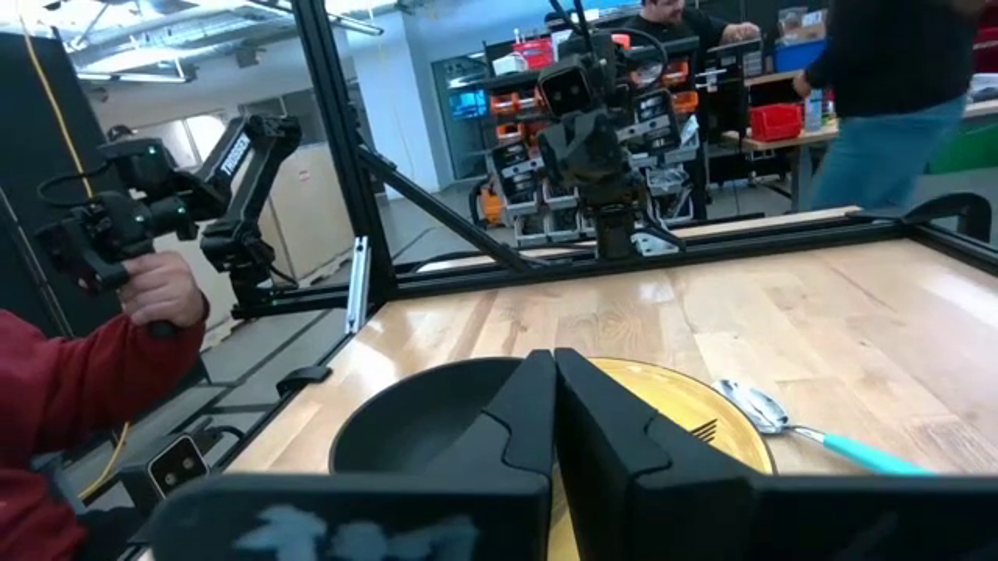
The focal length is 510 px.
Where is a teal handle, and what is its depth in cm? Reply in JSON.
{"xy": [864, 454], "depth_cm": 30.5}
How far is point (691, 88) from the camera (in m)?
2.095
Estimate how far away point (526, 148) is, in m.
2.306
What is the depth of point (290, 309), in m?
0.823
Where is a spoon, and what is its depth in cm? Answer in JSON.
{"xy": [760, 407], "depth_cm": 36.8}
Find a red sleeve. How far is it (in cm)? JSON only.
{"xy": [116, 368], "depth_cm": 54.9}
